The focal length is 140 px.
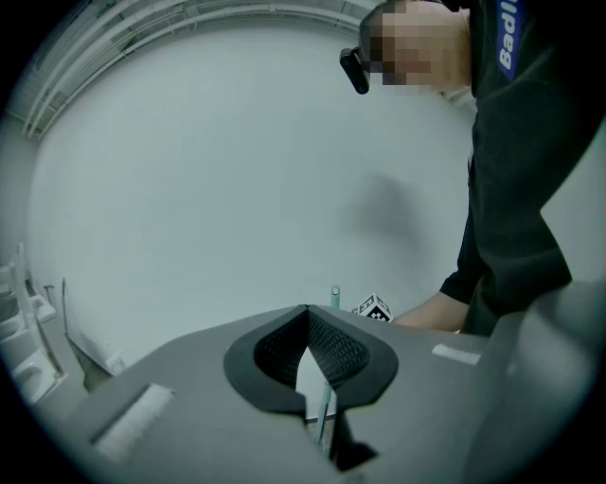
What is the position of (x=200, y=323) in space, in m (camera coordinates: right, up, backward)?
(-0.383, -0.322, -0.399)

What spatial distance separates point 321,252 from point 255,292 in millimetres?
256

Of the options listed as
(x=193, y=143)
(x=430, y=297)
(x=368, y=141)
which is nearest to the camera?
(x=193, y=143)

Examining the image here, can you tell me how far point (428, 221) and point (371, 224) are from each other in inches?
14.00

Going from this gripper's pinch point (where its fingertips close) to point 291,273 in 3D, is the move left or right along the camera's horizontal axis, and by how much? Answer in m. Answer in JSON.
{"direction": "left", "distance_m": 0.055}

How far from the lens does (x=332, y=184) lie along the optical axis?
1.540ft

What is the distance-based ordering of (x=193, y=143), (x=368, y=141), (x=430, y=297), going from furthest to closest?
(x=430, y=297) > (x=368, y=141) > (x=193, y=143)

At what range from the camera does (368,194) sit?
1.622 ft

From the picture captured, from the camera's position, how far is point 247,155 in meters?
0.415

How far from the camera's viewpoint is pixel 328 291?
47.8 centimetres

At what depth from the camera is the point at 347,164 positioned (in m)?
0.477

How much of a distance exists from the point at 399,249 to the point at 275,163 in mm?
579

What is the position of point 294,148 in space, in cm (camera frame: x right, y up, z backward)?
(-3.9, 29.8, -44.2)

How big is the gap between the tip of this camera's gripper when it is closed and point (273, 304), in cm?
40.0

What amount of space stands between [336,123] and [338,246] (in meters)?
0.478

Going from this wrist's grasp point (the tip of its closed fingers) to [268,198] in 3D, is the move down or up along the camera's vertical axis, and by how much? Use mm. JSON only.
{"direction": "up", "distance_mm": 173}

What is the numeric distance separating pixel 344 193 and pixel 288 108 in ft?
1.296

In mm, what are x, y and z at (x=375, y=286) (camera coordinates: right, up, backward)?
(277, -203, -513)

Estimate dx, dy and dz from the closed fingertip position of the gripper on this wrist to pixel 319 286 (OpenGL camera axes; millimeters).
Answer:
(40, -123, -363)

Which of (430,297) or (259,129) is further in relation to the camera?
(430,297)

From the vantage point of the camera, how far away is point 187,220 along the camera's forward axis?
384 millimetres

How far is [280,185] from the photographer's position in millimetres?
439

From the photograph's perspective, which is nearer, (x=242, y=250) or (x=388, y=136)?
(x=242, y=250)

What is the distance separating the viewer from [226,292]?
0.416m

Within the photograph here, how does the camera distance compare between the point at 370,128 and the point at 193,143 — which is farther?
the point at 370,128

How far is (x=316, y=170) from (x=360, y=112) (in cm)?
37.6

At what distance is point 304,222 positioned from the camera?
45.7cm
